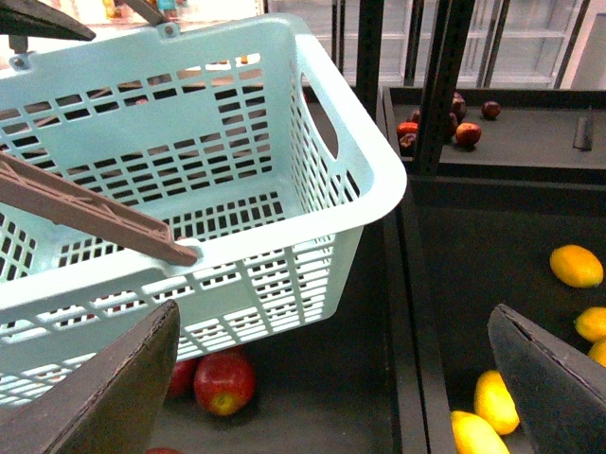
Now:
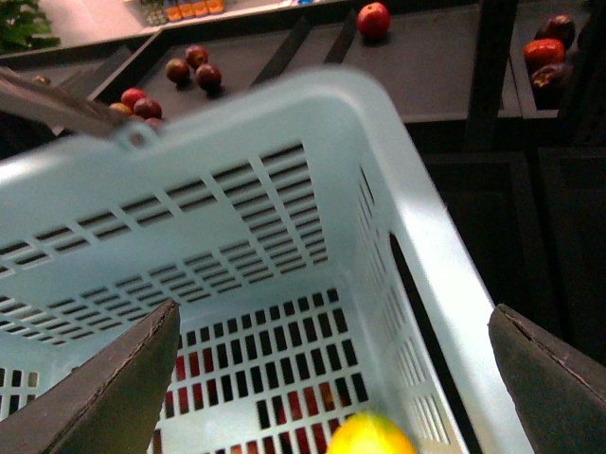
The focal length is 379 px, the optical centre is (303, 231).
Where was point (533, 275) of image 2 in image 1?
[392, 239]
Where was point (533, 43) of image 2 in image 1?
[403, 124]
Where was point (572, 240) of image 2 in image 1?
[416, 221]
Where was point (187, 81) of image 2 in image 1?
hidden
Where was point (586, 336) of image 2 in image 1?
[420, 266]
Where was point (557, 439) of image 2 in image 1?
on the gripper
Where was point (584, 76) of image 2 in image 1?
[424, 128]
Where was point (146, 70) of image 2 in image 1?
hidden
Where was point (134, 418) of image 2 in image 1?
on the gripper
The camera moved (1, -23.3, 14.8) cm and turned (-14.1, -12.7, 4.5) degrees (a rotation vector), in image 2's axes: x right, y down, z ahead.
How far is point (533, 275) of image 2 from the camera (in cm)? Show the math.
Same point in image 1: (392, 239)
Lens distortion: small
Corrected for the turn = (392, 239) rotated by (14.1, 12.7, -4.5) degrees = (488, 129)
Disparity in y = 129 − 275 = -146 px
Pixels from centre = 129 − 231 = -102 px
Depth = (focal length × move down − pixels from centre × move ahead) ÷ disparity = (379 × (-23.3) − (-102) × 14.8) ÷ (-146) = (-8830.7 − (-1509.6)) ÷ (-146) = -7321.1 ÷ (-146) = 50.1 cm
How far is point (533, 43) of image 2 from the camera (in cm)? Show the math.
Same point in image 1: (403, 124)
Lens distortion: small
Corrected for the turn = (403, 124) rotated by (14.1, 12.7, -4.5) degrees = (504, -17)
Disparity in y = -17 − 43 = -60 px
Pixels from centre = -17 − 231 = -248 px
Depth = (focal length × move down − pixels from centre × move ahead) ÷ disparity = (379 × (-23.3) − (-248) × 14.8) ÷ (-60) = (-8830.7 − (-3670.4)) ÷ (-60) = -5160.3 ÷ (-60) = 86.0 cm
